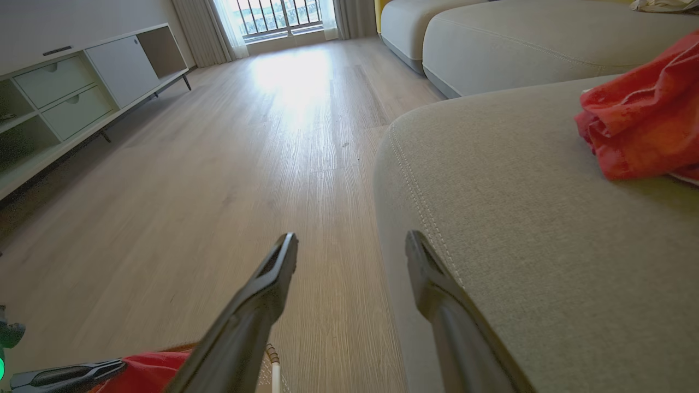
the spot at (440, 88) range from camera:
1.24 m
the low white cabinet at pixel (82, 87) range from camera:
1.27 m
the spot at (102, 299) range from camera:
0.67 m
the spot at (342, 144) range from camera:
1.11 m
the spot at (356, 34) range from camera:
3.05 m
